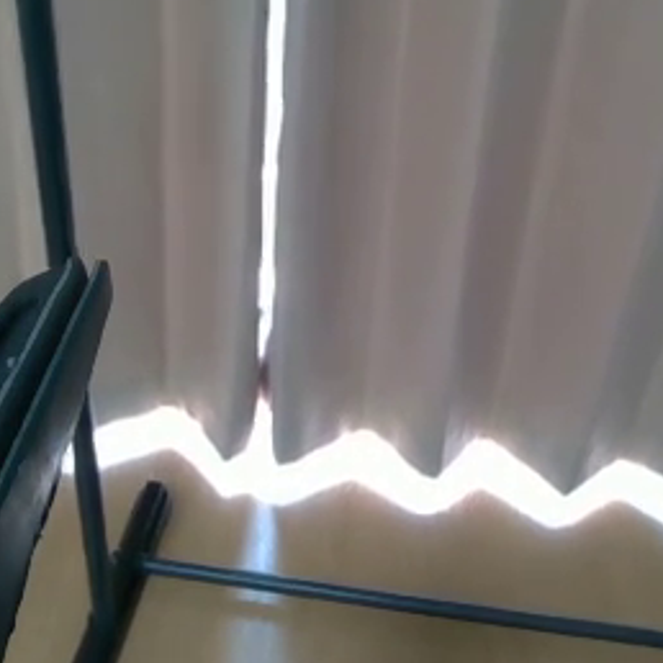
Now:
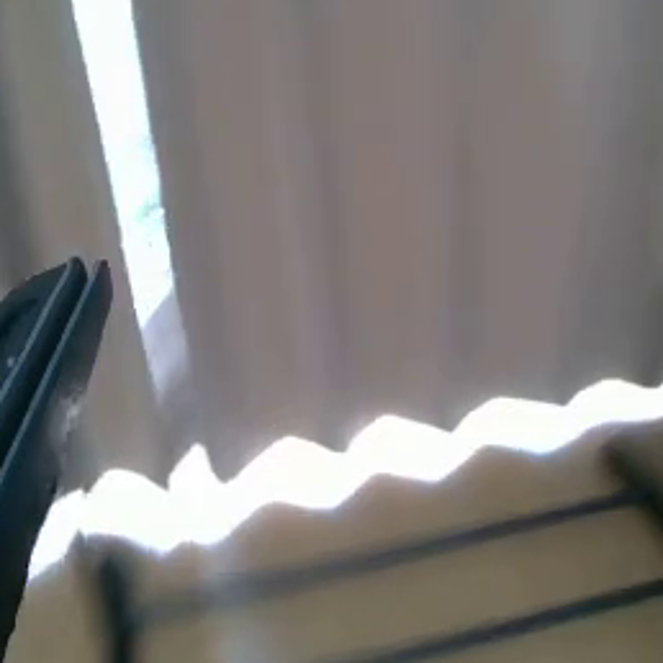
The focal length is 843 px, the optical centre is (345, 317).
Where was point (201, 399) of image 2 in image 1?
[306, 356]
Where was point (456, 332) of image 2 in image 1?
[622, 374]
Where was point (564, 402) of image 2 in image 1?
out of view
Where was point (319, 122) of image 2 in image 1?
[527, 79]
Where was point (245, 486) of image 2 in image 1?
[325, 465]
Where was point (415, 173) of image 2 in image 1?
[630, 173]
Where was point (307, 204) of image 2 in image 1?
[483, 175]
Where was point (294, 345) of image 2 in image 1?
[424, 330]
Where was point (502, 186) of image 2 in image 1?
out of view
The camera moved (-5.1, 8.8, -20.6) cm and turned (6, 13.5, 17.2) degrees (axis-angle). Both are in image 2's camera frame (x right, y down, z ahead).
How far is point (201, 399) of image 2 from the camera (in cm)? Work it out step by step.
Same point in image 1: (306, 356)
Lens distortion: small
With the camera's turn undone = (306, 356) rotated by (-6, -13.5, -17.2) degrees = (130, 489)
Shift in y = 489 − 399 = 90 px
Pixels from centre = 489 − 317 = 172 px
Depth = (focal length × move down − pixels from centre × move ahead) ÷ shift = (843 × 8.8 − 172 × (-20.6)) ÷ 90 = (7418.4 − (-3543.2)) ÷ 90 = 10961.6 ÷ 90 = 121.8 cm
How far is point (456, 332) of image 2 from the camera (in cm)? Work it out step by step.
Same point in image 1: (622, 374)
Lens distortion: small
With the camera's turn undone = (622, 374) rotated by (-6, -13.5, -17.2) degrees = (435, 405)
Shift in y = 405 − 332 = 73 px
Pixels from centre = 405 − 317 = 88 px
Depth = (focal length × move down − pixels from centre × move ahead) ÷ shift = (843 × 8.8 − 88 × (-20.6)) ÷ 73 = (7418.4 − (-1812.8)) ÷ 73 = 9231.2 ÷ 73 = 126.5 cm
